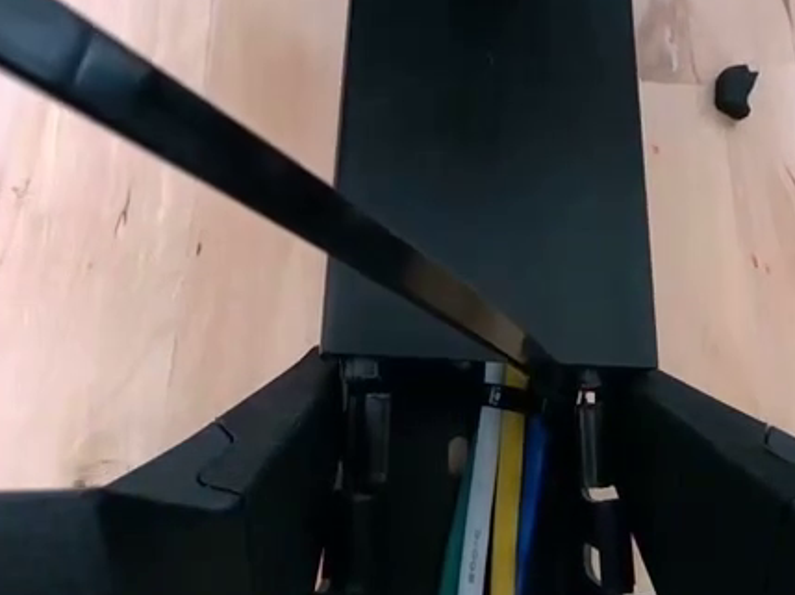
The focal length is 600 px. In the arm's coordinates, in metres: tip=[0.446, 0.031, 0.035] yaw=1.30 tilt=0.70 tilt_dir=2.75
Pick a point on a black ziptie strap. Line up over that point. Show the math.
Black ziptie strap: pixel (197, 143)
Going straight down, the gripper lands at: (479, 384)
Offset right in the image ≈ -0.033 m
Offset up in the image ≈ 0.004 m
Image right, in the arm's axes = (cos(yaw), sin(yaw)) = (cos(1.30), sin(1.30)) = (0.267, 0.964)
Image up, in the arm's axes = (-sin(yaw), cos(yaw)) = (-0.964, 0.267)
Move = offset right · image right + offset up · image up = -0.033 · (0.267, 0.964) + 0.004 · (-0.964, 0.267) = (-0.013, -0.031) m
Goal = tip + move = (0.446, 0.031) + (-0.013, -0.031) = (0.433, 0.000) m
Length of the move = √((-0.013)² + (-0.031)²) = 0.034 m
Lined up before moving (within 0.02 m)? 0.034 ≥ 0.02, so no
